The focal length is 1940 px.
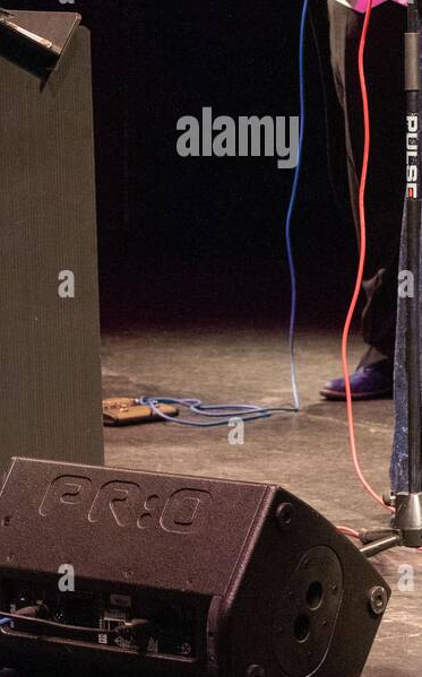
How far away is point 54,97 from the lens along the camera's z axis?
385cm

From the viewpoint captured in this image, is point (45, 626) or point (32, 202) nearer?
point (45, 626)

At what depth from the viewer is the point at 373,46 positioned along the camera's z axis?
5.25 m

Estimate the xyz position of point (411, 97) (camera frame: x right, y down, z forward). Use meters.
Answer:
(0.37, -0.44, 3.57)

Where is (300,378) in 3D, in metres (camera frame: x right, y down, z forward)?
(0.27, 0.12, 5.80)

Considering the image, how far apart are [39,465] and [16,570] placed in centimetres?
17

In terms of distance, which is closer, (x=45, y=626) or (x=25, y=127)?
(x=45, y=626)

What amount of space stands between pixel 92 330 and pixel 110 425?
3.88 ft

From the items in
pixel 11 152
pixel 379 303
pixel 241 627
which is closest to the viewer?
pixel 241 627

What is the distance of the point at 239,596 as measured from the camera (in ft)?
9.17

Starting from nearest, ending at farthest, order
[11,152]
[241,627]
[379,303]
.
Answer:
[241,627] < [11,152] < [379,303]

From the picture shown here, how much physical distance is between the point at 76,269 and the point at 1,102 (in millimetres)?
372

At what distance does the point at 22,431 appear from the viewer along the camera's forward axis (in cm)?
384

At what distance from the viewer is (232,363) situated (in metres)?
6.07

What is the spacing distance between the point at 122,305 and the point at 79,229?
3466mm

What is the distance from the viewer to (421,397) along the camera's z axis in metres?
3.85

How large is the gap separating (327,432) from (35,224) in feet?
4.56

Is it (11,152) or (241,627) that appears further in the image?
(11,152)

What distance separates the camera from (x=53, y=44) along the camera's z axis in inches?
149

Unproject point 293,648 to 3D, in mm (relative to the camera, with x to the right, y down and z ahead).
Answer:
(123, 460, 2936)

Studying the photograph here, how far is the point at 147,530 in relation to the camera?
2.94 m

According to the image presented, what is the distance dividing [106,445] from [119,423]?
26 cm

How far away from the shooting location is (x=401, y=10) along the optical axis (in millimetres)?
5203
